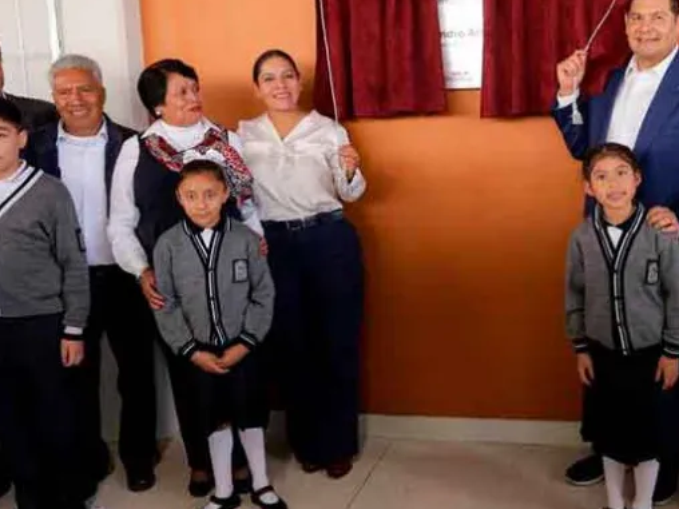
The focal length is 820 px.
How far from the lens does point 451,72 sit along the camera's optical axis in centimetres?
310

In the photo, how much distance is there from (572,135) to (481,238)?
66cm

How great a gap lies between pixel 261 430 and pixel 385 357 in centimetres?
70

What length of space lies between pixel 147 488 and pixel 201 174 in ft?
4.06

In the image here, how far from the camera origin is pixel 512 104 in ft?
9.63

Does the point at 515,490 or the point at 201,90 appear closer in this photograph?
the point at 515,490

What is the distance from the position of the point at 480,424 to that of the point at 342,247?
95cm

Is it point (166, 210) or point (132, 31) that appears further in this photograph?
point (132, 31)

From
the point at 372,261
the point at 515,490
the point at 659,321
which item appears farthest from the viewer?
the point at 372,261

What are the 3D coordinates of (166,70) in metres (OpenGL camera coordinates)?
(-0.54, 0.60, -2.83)

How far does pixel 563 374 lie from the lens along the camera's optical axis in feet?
10.3

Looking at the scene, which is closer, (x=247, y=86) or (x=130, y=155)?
(x=130, y=155)

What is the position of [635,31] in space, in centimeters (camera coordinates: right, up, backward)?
(91, 69, -238)

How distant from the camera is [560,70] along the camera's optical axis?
8.20 ft

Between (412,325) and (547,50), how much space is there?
1.21m

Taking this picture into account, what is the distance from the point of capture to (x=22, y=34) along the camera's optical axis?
11.7 feet

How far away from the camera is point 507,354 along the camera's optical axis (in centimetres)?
321

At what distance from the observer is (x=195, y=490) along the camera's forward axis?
306 cm

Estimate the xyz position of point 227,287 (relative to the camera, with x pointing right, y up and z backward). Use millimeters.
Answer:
(-331, -102, -2698)

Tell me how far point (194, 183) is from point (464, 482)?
4.56ft

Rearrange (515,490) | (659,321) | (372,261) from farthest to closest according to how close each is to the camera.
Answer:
1. (372,261)
2. (515,490)
3. (659,321)

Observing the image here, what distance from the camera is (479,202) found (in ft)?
10.3

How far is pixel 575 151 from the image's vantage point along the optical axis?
8.75 ft
